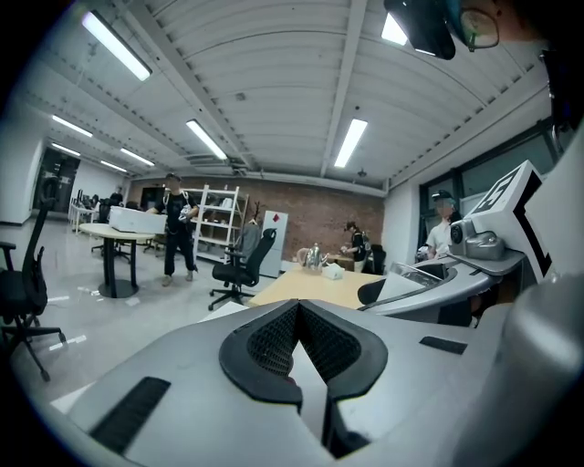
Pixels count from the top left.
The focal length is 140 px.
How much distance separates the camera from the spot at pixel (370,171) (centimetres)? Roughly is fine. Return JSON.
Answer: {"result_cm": 299}
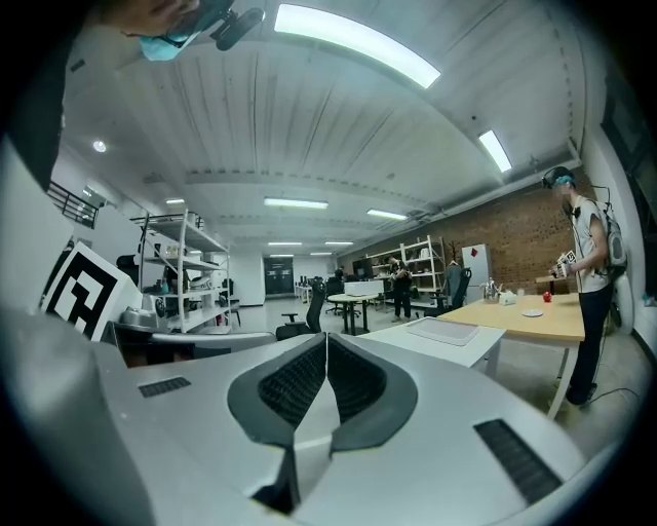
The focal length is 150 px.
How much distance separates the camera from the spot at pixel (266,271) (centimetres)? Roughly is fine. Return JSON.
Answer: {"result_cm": 659}
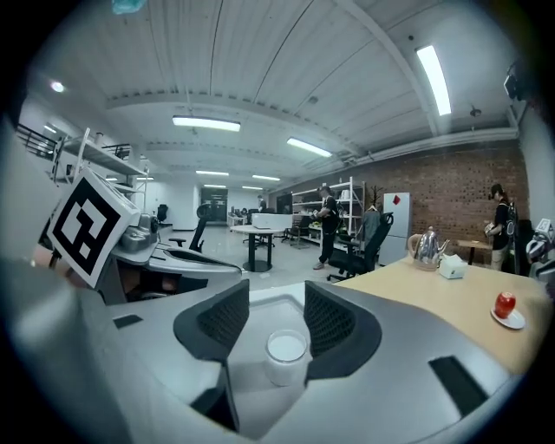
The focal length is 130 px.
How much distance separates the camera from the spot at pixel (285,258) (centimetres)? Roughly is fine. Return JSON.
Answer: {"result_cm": 282}
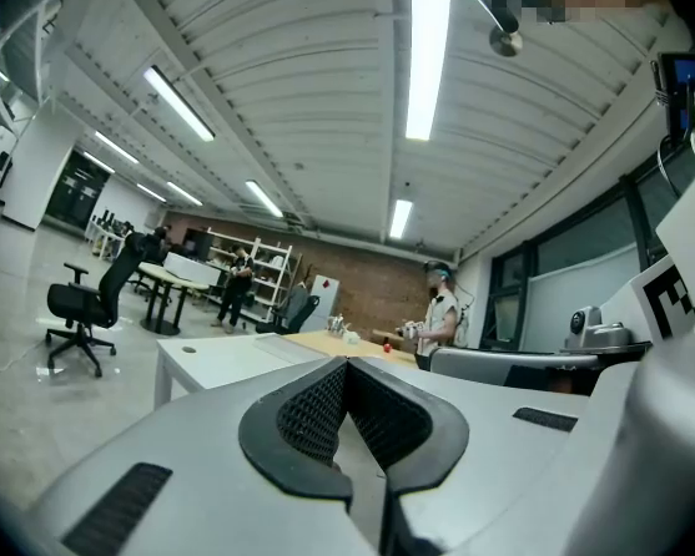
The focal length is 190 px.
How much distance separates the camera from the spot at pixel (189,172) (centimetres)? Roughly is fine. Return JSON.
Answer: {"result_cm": 319}
